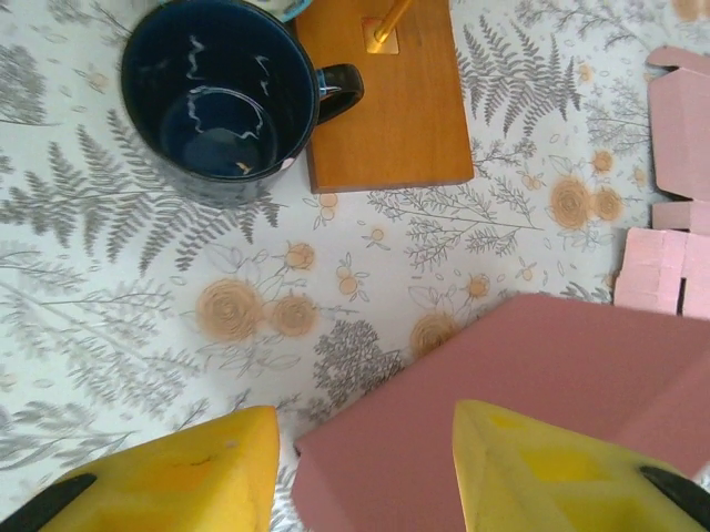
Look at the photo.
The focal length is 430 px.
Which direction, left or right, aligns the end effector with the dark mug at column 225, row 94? left
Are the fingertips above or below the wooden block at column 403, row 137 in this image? below
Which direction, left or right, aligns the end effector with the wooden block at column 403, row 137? right
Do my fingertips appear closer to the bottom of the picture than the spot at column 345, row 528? no
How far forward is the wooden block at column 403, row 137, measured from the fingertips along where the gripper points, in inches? 9.5
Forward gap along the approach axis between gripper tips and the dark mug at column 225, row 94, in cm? 21.7
